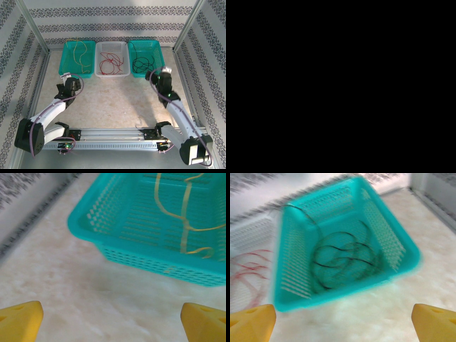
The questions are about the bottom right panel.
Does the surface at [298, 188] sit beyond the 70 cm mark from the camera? no
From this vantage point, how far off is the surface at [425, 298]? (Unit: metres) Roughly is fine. about 0.27 m
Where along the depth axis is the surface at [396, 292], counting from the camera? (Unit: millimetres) about 294 mm
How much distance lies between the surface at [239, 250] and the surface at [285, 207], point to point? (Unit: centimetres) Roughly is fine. about 24 cm
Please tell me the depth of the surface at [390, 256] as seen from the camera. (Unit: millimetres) about 309 mm
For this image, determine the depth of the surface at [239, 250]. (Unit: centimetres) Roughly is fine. about 48 cm
